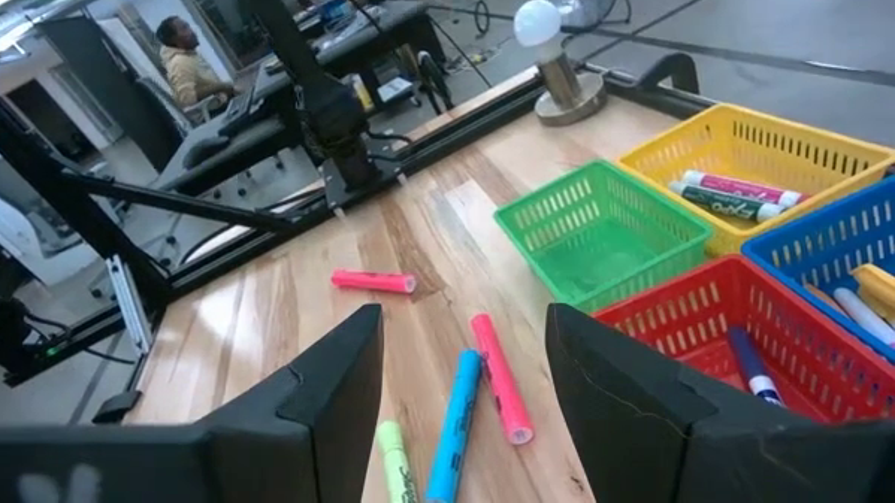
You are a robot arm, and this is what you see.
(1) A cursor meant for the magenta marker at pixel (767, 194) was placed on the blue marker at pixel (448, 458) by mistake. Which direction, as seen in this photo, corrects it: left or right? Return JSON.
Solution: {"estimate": "right"}
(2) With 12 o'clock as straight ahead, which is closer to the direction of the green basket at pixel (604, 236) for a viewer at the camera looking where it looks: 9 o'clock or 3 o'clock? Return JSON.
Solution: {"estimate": "3 o'clock"}
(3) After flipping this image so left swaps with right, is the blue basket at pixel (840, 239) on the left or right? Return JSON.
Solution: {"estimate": "left"}
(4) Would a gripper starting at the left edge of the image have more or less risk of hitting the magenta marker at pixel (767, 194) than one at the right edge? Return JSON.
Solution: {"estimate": "less"}
